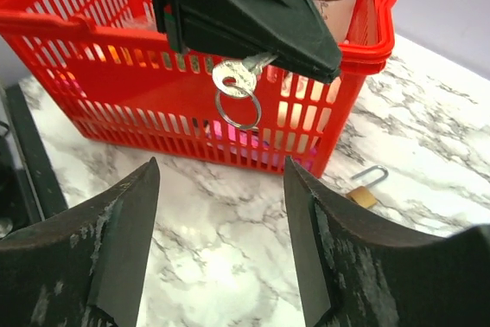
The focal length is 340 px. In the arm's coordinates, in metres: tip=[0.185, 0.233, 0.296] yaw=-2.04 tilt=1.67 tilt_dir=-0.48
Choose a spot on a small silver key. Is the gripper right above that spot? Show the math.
Small silver key: pixel (234, 75)
Spot straight below the gripper: below the picture
Offset right in the picture: about 0.007 m
Offset up in the picture: about 0.032 m
Picture right, in the arm's axes = (cos(yaw), sin(yaw)) = (cos(-2.04), sin(-2.04)) = (-0.452, -0.892)
Picture up, in the arm's axes = (-sin(yaw), cos(yaw)) = (0.892, -0.452)
Move = offset right * picture right + offset up * picture up = 0.007 * (-0.452, -0.892) + 0.032 * (0.892, -0.452) = (0.025, -0.021) m
Goal = tip + move = (0.185, 0.233) + (0.025, -0.021) = (0.210, 0.212) m
Distance to move = sqrt(0.025^2 + (-0.021)^2) = 0.033 m
Lined up (within 0.02 m)? 0.033 >= 0.02, so no
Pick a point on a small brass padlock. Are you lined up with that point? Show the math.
Small brass padlock: pixel (361, 193)
Spot straight below the gripper: below the picture
Offset right in the picture: about 0.161 m
Offset up in the picture: about 0.164 m
Picture right, in the arm's axes = (cos(yaw), sin(yaw)) = (cos(-2.04), sin(-2.04)) = (-0.452, -0.892)
Picture up, in the arm's axes = (-sin(yaw), cos(yaw)) = (0.892, -0.452)
Move = offset right * picture right + offset up * picture up = 0.161 * (-0.452, -0.892) + 0.164 * (0.892, -0.452) = (0.074, -0.218) m
Goal = tip + move = (0.185, 0.233) + (0.074, -0.218) = (0.259, 0.015) m
Distance to move = sqrt(0.074^2 + (-0.218)^2) = 0.230 m
Lined up (within 0.02 m)? 0.230 >= 0.02, so no
